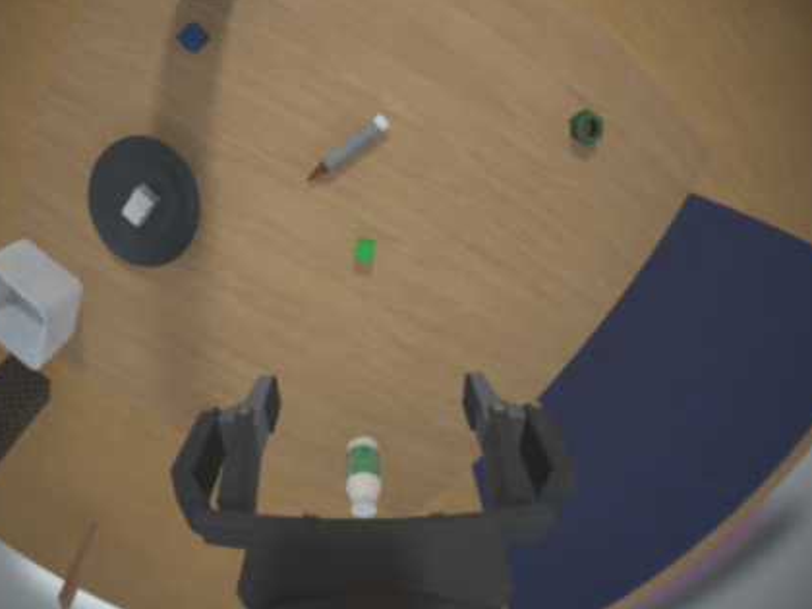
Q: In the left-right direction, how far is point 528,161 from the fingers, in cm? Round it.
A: right 17
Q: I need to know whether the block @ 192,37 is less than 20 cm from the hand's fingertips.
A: No.
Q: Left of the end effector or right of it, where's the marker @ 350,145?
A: left
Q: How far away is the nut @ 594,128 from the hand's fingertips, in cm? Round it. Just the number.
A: 37
